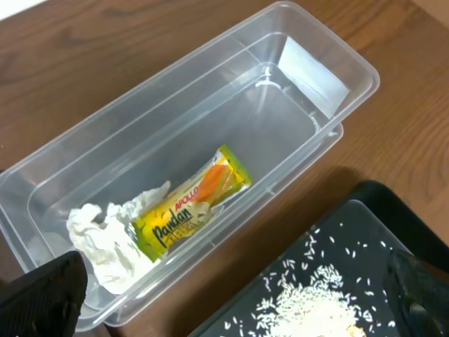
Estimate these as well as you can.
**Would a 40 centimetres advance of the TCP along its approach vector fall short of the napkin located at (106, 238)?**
No.

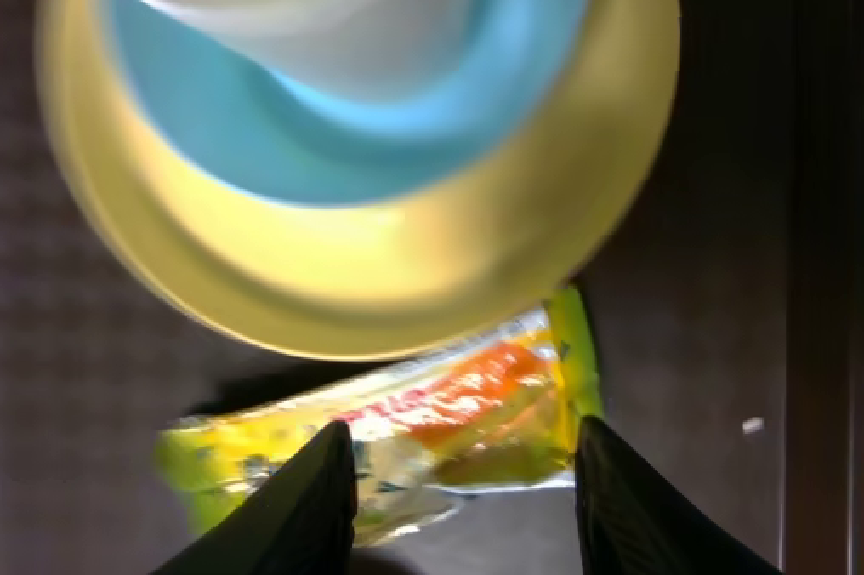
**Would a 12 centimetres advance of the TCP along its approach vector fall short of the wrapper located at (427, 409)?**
No.

